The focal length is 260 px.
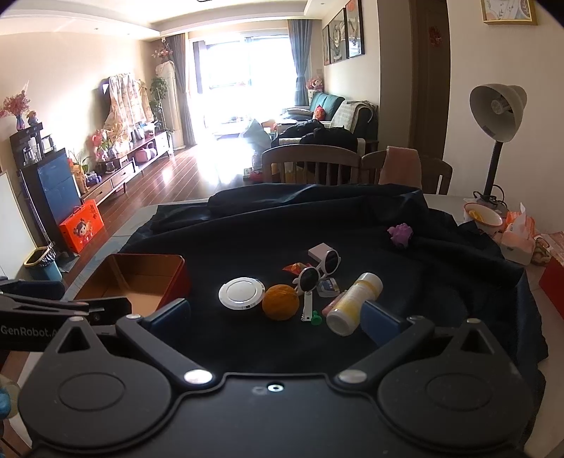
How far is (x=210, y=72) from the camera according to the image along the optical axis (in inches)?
158.65

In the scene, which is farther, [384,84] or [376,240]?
[384,84]

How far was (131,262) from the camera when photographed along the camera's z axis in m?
0.451

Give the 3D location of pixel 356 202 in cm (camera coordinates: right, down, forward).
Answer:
(18.0, -8.6, 56.7)

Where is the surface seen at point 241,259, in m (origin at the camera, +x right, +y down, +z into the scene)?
(-0.068, 0.036, 0.514)

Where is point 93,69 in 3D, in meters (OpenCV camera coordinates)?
(-2.321, -2.172, 2.166)

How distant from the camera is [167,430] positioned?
0.126ft

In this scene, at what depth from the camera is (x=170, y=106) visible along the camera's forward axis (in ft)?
12.798

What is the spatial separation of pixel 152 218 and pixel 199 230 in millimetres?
231

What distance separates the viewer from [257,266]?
49.3 cm

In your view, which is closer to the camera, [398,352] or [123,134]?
[398,352]

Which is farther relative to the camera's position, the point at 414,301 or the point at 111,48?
the point at 111,48

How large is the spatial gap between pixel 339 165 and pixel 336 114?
1.662 meters

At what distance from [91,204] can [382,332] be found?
269.5 cm

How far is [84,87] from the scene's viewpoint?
6.890 feet

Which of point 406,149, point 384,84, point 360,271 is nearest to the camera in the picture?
point 360,271

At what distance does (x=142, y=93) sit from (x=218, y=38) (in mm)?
1762

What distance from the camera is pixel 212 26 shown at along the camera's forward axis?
332.0cm

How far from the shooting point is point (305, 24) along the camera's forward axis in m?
3.403

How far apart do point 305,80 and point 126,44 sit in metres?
3.178

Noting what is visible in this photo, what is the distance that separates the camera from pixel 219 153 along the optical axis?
3526mm

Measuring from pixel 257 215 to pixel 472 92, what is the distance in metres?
0.581

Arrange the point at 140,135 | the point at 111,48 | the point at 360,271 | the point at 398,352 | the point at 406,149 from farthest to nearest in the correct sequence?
the point at 140,135 → the point at 111,48 → the point at 406,149 → the point at 360,271 → the point at 398,352
